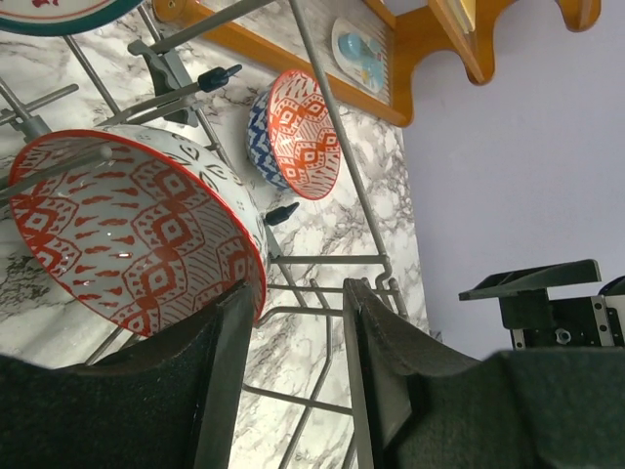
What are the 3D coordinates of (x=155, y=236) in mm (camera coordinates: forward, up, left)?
(217, 2, 91)

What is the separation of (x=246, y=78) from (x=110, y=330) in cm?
25.5

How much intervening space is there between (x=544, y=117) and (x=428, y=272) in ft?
1.188

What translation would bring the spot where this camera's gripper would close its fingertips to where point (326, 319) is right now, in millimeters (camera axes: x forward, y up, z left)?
(292, -74, -19)

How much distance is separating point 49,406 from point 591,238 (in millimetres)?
798

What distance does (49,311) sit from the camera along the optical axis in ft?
0.710

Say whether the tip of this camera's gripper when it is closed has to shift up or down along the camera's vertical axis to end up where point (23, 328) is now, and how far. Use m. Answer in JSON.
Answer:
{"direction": "down", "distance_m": 0.030}

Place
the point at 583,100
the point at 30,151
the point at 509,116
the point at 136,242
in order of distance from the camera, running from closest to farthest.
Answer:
the point at 30,151, the point at 136,242, the point at 583,100, the point at 509,116

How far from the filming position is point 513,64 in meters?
0.650

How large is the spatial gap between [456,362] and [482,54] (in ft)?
2.162

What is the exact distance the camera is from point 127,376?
0.054 meters

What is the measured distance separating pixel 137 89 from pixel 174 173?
4.69 inches

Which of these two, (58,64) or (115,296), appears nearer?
(115,296)

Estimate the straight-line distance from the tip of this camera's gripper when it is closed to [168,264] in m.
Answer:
0.106

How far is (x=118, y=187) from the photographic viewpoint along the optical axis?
19.8 centimetres

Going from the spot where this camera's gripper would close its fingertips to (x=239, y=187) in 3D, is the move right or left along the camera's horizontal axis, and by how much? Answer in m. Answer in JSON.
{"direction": "left", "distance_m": 0.025}

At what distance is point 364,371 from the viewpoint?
87 millimetres

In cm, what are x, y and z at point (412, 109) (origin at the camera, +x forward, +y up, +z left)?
(66.4, 22.6, -16.8)

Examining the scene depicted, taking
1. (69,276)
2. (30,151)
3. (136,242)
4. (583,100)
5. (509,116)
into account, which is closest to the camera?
(30,151)

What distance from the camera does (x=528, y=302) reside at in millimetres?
386

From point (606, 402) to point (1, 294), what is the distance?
252 mm

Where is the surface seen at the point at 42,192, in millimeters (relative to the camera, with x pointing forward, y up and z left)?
(169, 21, 122)

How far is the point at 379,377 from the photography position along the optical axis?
69mm

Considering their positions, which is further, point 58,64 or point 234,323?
point 58,64

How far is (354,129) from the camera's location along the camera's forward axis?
0.561 m

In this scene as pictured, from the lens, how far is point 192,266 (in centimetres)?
22.0

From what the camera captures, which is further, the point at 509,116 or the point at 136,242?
the point at 509,116
